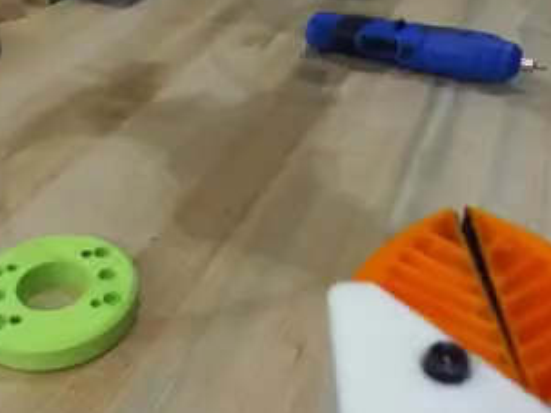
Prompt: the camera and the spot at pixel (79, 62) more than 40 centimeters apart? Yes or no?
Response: yes

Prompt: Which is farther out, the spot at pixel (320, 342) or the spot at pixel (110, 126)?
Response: the spot at pixel (110, 126)

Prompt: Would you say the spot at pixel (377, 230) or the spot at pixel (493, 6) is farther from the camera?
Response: the spot at pixel (493, 6)

